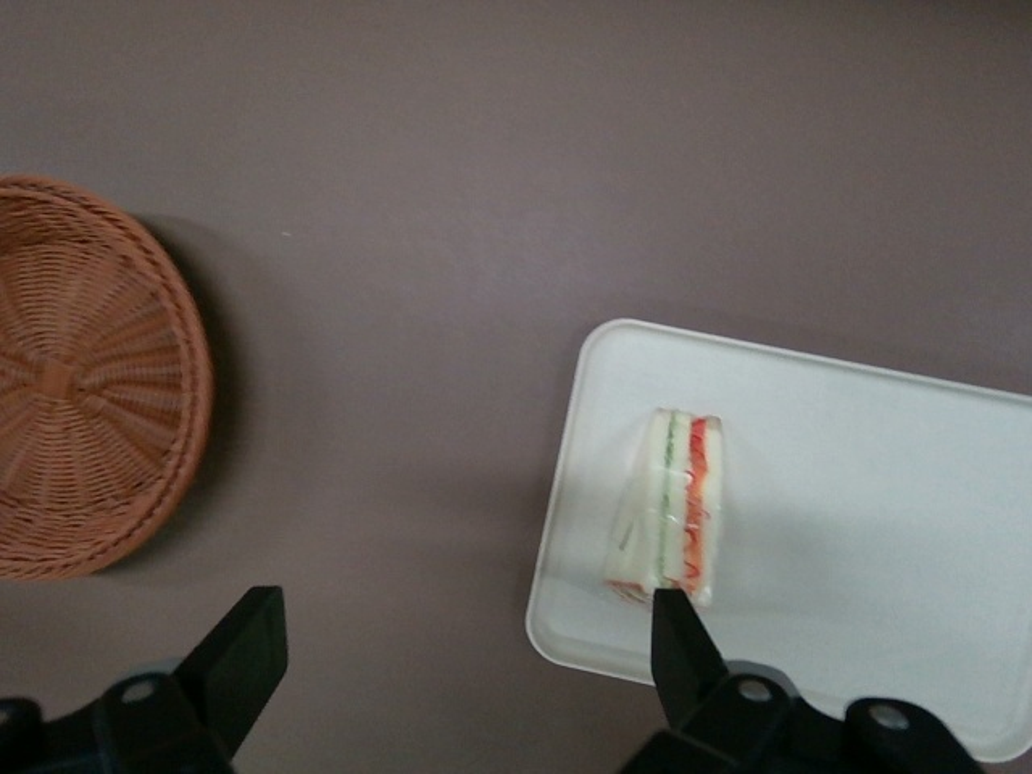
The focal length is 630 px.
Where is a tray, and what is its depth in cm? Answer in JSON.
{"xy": [871, 484], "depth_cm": 45.3}
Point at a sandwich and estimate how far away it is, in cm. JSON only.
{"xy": [669, 508], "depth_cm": 40.2}
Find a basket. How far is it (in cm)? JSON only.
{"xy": [81, 420], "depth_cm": 48.7}
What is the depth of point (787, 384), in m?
0.453
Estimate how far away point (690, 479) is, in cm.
41.6
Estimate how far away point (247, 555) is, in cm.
49.8
